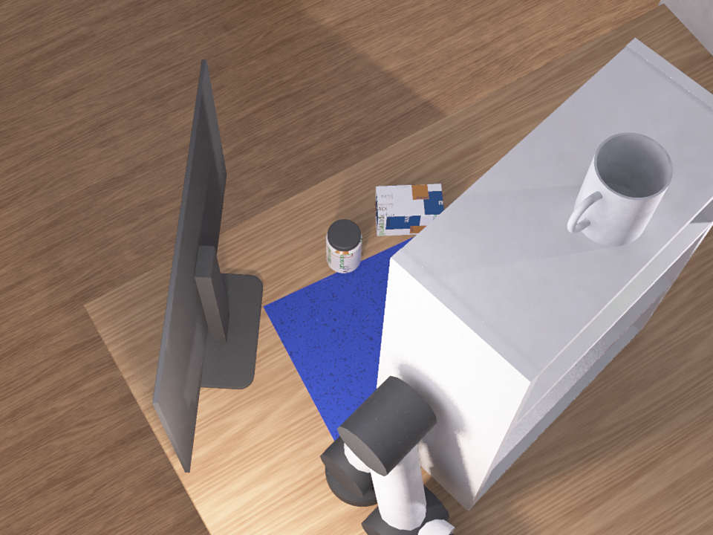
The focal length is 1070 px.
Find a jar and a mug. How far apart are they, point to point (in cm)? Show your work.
Jar: at (344, 246), depth ~ 188.3 cm
Mug: at (627, 176), depth ~ 130.7 cm
Difference in the image plane ~ 36.2 cm
Depth difference = 188.3 - 130.7 = 57.6 cm
Total distance = sqrt(difference in the image plane**2 + depth difference**2) = sqrt(36.2**2 + 57.6**2) = 68.0 cm
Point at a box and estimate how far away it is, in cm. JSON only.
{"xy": [406, 208], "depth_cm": 195.1}
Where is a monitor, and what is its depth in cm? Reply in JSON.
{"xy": [196, 299], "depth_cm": 169.5}
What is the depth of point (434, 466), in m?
1.75
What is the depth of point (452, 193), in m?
2.05
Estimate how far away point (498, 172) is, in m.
1.34
